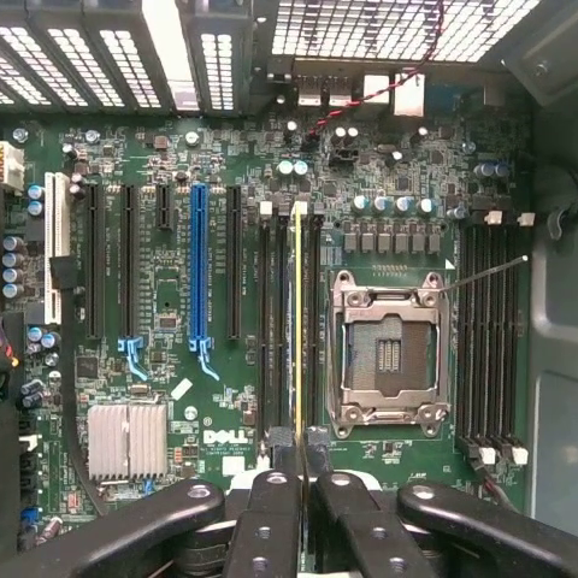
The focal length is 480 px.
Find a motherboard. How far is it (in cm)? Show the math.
Pixel: (267, 265)
Endpoints: (26, 318), (526, 295)
Span in the image = √((526 - 26)² + (318 - 295)²) = 501 px
Actual span ≈ 30.7 cm
Depth = focal length · actual span / span in the image = 480 · 30.7 / 501 = 29.4 cm
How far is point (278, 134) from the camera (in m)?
0.287
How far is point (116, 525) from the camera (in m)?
0.085
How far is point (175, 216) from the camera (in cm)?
28.4
